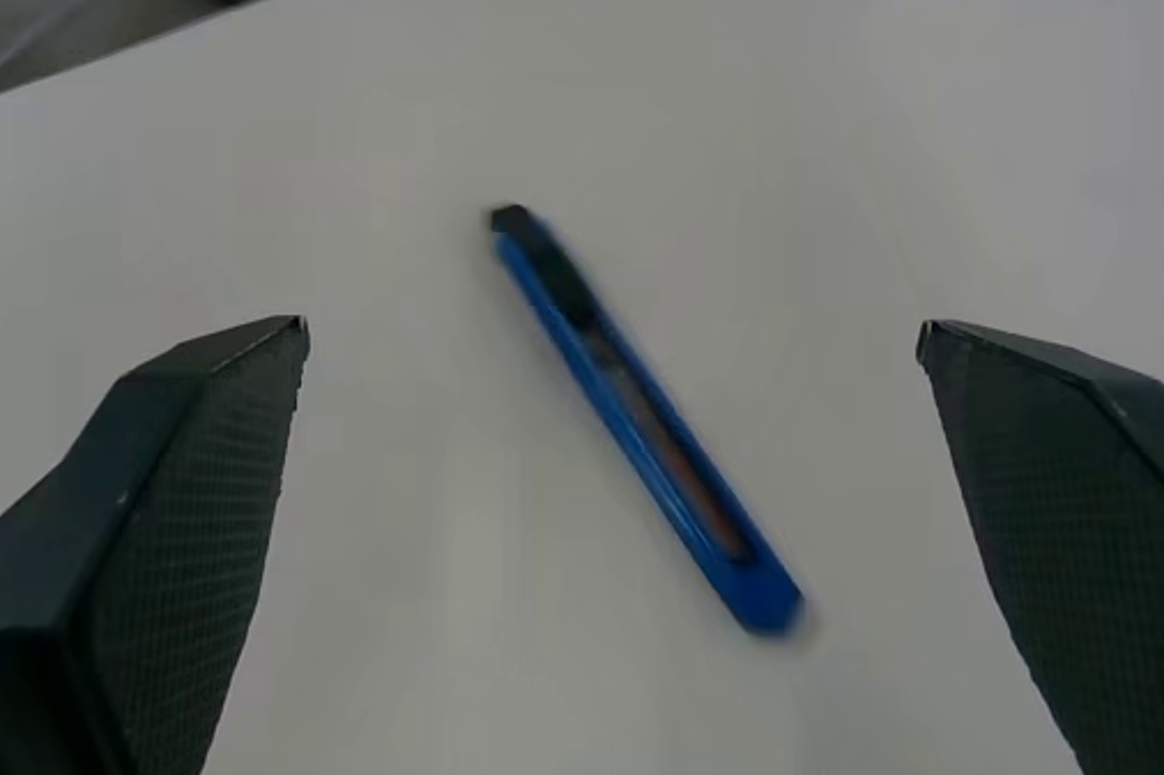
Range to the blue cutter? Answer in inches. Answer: 8 in
